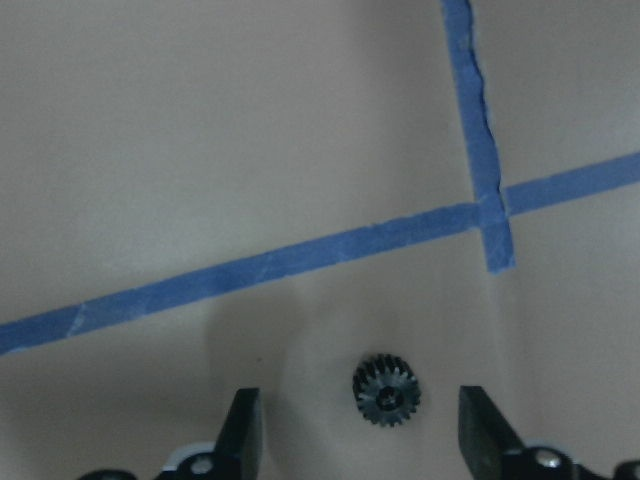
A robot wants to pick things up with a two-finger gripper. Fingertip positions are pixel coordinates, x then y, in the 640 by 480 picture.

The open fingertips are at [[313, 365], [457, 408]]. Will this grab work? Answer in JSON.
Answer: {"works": true}

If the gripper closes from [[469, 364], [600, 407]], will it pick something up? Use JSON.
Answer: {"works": false, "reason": "misses"}

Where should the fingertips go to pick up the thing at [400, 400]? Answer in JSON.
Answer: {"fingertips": [[325, 413], [445, 362]]}

